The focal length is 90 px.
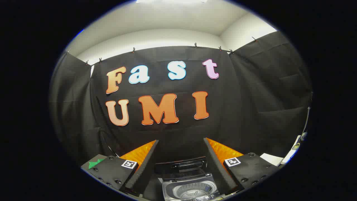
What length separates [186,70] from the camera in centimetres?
93.5

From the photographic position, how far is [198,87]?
0.937 meters

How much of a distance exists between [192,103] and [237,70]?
903mm

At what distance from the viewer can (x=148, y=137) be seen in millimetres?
805

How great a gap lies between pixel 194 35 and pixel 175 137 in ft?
5.958

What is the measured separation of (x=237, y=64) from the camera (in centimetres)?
102.9

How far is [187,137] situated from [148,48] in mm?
1278

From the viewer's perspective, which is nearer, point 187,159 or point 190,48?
point 187,159

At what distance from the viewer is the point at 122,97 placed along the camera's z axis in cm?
77.5

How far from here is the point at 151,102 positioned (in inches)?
32.60

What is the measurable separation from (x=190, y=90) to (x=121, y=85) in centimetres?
73.5

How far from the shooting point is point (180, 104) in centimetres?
88.0

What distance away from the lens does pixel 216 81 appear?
38.94 inches

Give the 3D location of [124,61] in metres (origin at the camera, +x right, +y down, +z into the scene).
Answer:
(-0.670, -0.551, 0.805)

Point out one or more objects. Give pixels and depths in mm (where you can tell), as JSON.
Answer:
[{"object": "dark flat lid", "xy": [181, 167], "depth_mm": 396}, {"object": "small grey washing machine", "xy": [191, 189]}]

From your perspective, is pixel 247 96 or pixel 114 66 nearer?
pixel 114 66

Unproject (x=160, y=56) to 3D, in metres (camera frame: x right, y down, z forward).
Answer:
(-0.239, -0.613, 0.897)
